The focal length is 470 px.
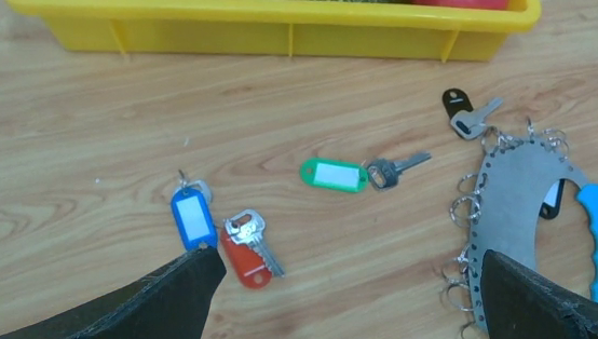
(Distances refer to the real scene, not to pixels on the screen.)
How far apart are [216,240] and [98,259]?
74 mm

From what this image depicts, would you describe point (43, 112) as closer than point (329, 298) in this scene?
No

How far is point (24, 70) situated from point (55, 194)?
4.26 inches

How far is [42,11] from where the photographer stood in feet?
1.073

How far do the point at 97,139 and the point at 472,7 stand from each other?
11.32 inches

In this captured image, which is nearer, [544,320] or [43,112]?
[544,320]

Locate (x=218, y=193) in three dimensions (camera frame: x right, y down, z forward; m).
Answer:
(-0.055, 0.017, 0.330)

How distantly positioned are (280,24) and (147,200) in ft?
0.508

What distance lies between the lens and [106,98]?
364 millimetres

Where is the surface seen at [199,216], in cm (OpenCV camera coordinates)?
(-6.5, 3.2, 31.7)

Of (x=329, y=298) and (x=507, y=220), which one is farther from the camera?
(x=507, y=220)

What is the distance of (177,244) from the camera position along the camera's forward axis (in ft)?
1.027

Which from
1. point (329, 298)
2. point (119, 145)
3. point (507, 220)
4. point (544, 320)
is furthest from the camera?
point (119, 145)

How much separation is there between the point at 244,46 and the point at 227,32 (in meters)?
0.020

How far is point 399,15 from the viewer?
12.87 inches

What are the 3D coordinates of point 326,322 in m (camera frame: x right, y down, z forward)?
(0.018, 0.097, 0.291)

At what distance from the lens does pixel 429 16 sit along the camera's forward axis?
0.328 meters

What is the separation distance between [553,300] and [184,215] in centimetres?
25.7

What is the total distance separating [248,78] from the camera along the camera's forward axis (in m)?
0.376

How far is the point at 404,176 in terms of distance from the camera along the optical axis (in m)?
0.340

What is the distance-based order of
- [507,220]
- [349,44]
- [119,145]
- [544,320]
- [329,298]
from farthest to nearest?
[349,44]
[119,145]
[507,220]
[329,298]
[544,320]

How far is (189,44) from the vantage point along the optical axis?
0.371 metres

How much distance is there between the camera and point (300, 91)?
14.64 inches
